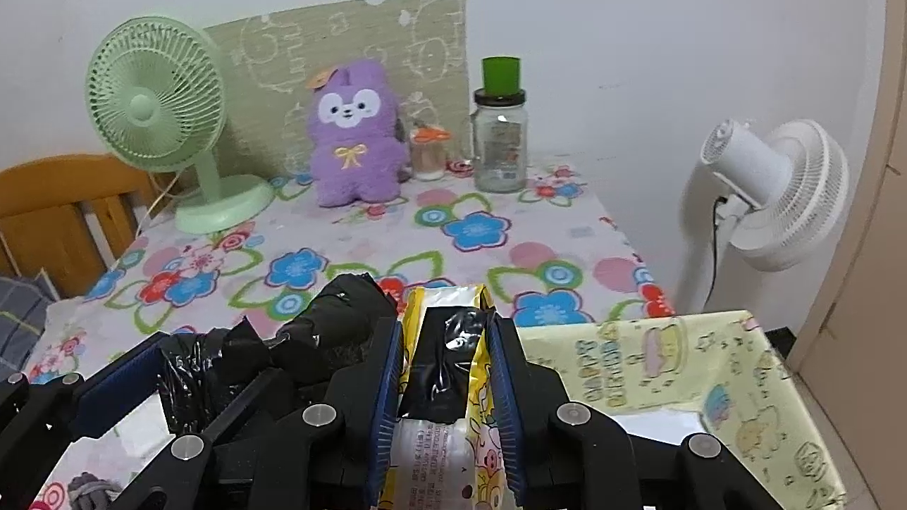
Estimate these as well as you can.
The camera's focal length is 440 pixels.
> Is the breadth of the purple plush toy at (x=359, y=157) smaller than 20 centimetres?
yes
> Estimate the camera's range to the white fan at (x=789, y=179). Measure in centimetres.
About 55.1 centimetres.
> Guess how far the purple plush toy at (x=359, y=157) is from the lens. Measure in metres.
Approximately 0.584 metres.
